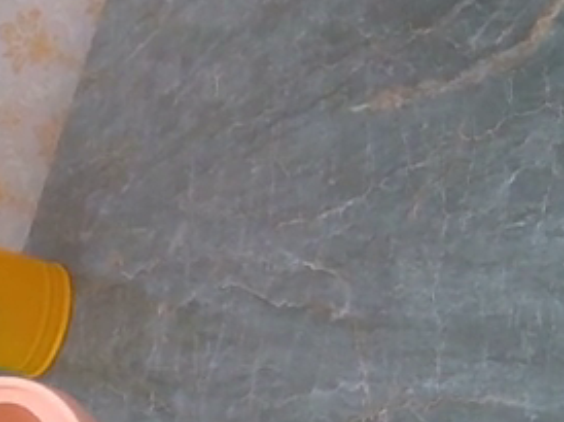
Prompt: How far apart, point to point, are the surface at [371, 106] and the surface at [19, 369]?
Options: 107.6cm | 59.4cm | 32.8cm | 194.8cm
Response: 32.8cm

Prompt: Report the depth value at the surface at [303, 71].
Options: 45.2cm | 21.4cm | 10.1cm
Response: 45.2cm

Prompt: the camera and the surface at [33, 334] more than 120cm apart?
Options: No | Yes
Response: No

